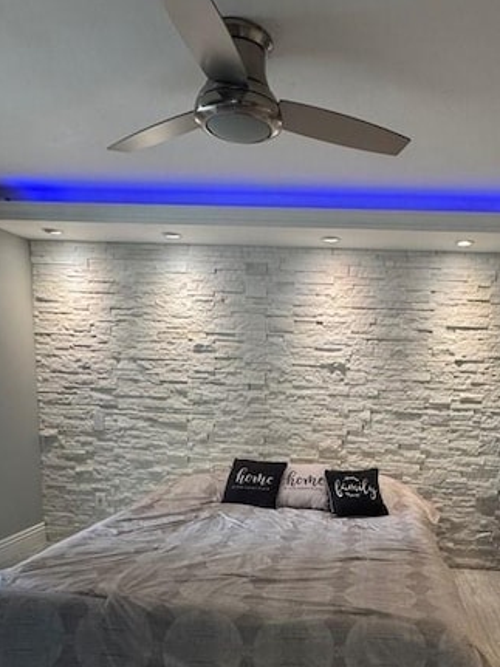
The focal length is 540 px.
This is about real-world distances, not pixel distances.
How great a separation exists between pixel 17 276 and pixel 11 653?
3124mm

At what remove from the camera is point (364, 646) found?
168cm

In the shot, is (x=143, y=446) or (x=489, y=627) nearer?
(x=489, y=627)

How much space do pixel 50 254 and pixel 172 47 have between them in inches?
109

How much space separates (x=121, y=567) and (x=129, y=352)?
7.63 ft

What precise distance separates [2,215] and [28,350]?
99 cm

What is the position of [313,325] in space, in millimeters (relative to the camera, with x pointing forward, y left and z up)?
(4162, -497, 20)

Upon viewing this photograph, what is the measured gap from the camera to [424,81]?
7.48 feet

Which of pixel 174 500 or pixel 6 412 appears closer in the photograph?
pixel 174 500

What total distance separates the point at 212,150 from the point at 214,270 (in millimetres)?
1258

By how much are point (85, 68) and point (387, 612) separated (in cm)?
235

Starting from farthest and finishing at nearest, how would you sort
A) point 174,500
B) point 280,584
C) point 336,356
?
point 336,356 > point 174,500 > point 280,584

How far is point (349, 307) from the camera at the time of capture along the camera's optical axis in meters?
4.13

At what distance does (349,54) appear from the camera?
2.18 meters

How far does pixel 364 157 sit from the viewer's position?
3.09 metres

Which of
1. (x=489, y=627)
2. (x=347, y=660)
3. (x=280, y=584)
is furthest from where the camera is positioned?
(x=489, y=627)

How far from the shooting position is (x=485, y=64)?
2.12 m

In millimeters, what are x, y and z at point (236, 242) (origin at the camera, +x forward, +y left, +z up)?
(4271, 59, 597)

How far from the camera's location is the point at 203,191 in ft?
12.8

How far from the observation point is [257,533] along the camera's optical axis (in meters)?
2.90

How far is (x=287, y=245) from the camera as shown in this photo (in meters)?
4.24

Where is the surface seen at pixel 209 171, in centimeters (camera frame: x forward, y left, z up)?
(354, 19, 88)
